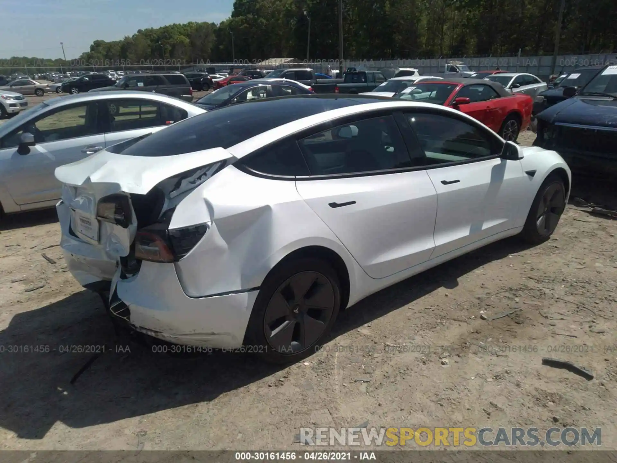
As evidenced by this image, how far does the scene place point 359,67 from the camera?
41.3m

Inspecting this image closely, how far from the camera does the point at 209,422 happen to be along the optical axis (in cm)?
273

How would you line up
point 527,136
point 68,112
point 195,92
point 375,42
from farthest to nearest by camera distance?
point 375,42
point 195,92
point 527,136
point 68,112

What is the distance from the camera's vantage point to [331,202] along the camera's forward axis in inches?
124

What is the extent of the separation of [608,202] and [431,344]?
4.60 m

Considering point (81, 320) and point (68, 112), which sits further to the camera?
point (68, 112)

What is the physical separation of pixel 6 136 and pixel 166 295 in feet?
15.5

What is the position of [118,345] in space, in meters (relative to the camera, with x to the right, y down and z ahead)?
(-1.36, 0.81, 3.49)

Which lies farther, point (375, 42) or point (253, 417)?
point (375, 42)

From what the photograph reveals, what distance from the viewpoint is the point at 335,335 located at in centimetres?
359

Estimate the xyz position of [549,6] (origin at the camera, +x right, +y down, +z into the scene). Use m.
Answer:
(25.94, -24.21, 52.78)

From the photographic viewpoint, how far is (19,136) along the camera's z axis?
19.9 ft

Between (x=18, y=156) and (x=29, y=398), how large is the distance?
4.06m

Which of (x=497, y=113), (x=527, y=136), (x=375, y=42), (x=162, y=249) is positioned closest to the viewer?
(x=162, y=249)

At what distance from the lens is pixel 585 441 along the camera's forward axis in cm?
260

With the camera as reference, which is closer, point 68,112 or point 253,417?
point 253,417

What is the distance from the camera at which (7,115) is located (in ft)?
78.2

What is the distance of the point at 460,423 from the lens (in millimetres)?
2719

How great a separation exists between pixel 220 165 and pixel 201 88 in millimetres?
38730

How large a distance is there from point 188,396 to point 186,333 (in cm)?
48

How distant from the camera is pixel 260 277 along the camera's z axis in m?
2.81

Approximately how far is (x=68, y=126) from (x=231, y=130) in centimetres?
403

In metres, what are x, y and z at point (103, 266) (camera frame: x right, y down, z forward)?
(-1.30, 0.22, 3.11)
